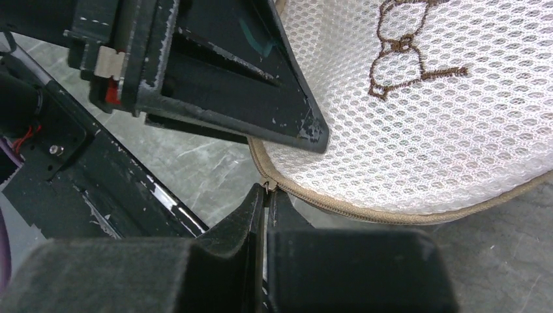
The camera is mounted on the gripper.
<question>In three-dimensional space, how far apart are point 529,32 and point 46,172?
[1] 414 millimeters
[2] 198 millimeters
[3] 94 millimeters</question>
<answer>1</answer>
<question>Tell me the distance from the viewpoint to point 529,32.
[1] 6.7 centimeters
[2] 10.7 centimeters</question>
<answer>2</answer>
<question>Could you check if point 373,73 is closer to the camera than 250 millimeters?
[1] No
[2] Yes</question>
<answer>2</answer>
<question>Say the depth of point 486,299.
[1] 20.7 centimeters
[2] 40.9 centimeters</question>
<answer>1</answer>
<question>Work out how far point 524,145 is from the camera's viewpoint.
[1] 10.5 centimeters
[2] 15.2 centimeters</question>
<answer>1</answer>
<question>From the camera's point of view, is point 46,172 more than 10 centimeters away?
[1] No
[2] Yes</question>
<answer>2</answer>
